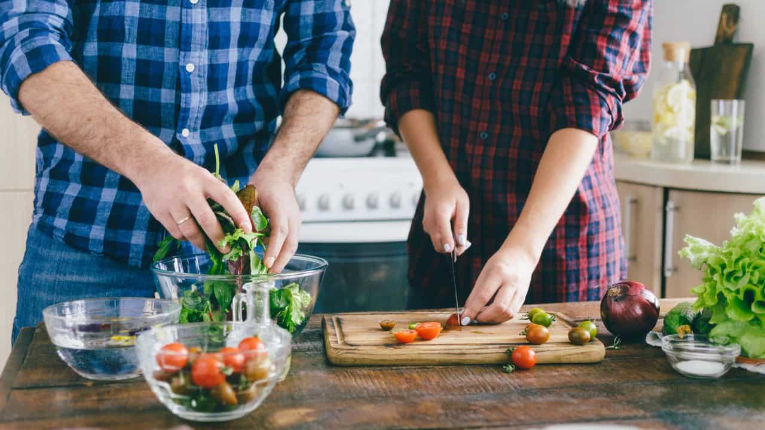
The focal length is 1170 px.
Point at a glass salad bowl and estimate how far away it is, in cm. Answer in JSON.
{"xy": [226, 286], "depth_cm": 147.7}
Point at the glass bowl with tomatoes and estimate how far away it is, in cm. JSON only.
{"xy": [213, 367], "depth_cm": 126.2}
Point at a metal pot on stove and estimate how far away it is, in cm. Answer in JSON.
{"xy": [352, 138], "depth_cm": 286.8}
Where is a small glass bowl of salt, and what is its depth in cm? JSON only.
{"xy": [699, 356], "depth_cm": 145.2}
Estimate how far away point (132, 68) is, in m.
1.736
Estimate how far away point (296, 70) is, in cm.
186.2
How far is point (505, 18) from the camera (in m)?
1.875
